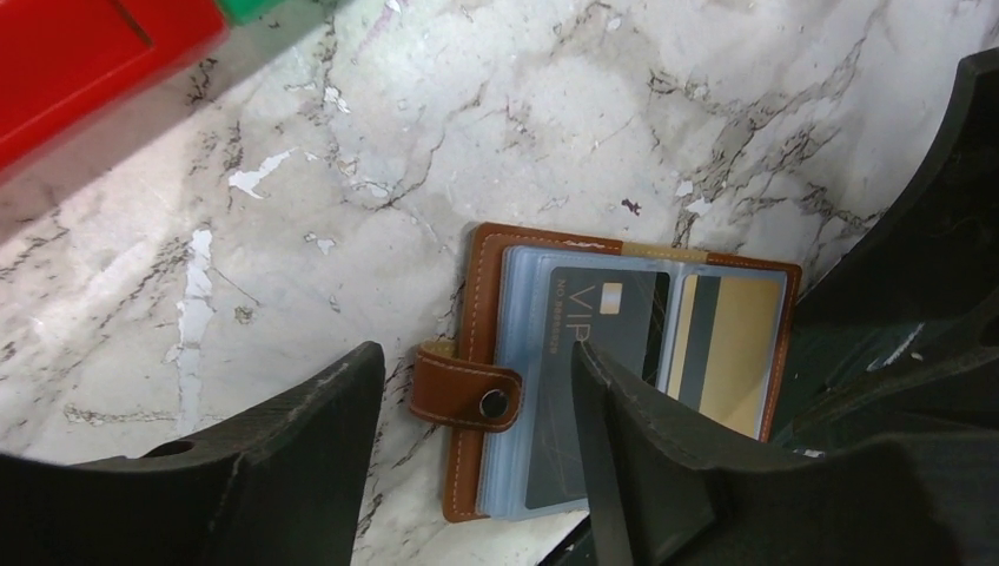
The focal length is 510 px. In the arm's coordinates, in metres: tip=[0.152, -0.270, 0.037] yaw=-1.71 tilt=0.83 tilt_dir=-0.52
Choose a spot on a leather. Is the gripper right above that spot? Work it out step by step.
Leather: at (452, 382)
Spot straight below the gripper: (454, 337)
Gap right in the picture ≈ -0.004 m
Gap up in the picture ≈ -0.012 m
Picture right, in the arm's axes = (cos(yaw), sin(yaw)) = (cos(-1.71), sin(-1.71)) = (-0.139, -0.990)
Picture up, in the arm's axes = (-sin(yaw), cos(yaw)) = (0.990, -0.139)
Move = gap right * picture right + gap up * picture up = -0.004 * (-0.139, -0.990) + (-0.012) * (0.990, -0.139) = (-0.011, 0.006) m
New position = tip + move = (0.152, -0.270) + (-0.011, 0.006) = (0.141, -0.264) m
Distance to move = sqrt((-0.011)^2 + 0.006^2) = 0.013 m
Lined up (within 0.02 m)? 0.013 < 0.02, so yes
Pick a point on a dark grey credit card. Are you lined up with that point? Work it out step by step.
Dark grey credit card: at (608, 303)
Spot straight below the gripper: (454, 337)
Gap right in the picture ≈ 0.055 m
Gap up in the picture ≈ 0.010 m
Picture right, in the arm's axes = (cos(yaw), sin(yaw)) = (cos(-1.71), sin(-1.71)) = (-0.139, -0.990)
Picture up, in the arm's axes = (-sin(yaw), cos(yaw)) = (0.990, -0.139)
Move = gap right * picture right + gap up * picture up = 0.055 * (-0.139, -0.990) + 0.010 * (0.990, -0.139) = (0.002, -0.056) m
New position = tip + move = (0.152, -0.270) + (0.002, -0.056) = (0.154, -0.326) m
Distance to move = sqrt(0.002^2 + (-0.056)^2) = 0.056 m
Lined up (within 0.02 m)? 0.056 >= 0.02, so no
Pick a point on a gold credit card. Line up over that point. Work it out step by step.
Gold credit card: at (729, 303)
Spot straight below the gripper: (454, 337)
Gap right in the picture ≈ 0.114 m
Gap up in the picture ≈ 0.006 m
Picture right, in the arm's axes = (cos(yaw), sin(yaw)) = (cos(-1.71), sin(-1.71)) = (-0.139, -0.990)
Picture up, in the arm's axes = (-sin(yaw), cos(yaw)) = (0.990, -0.139)
Move = gap right * picture right + gap up * picture up = 0.114 * (-0.139, -0.990) + 0.006 * (0.990, -0.139) = (-0.010, -0.114) m
New position = tip + move = (0.152, -0.270) + (-0.010, -0.114) = (0.142, -0.384) m
Distance to move = sqrt((-0.010)^2 + (-0.114)^2) = 0.114 m
Already lined up (within 0.02 m)? 0.114 >= 0.02, so no
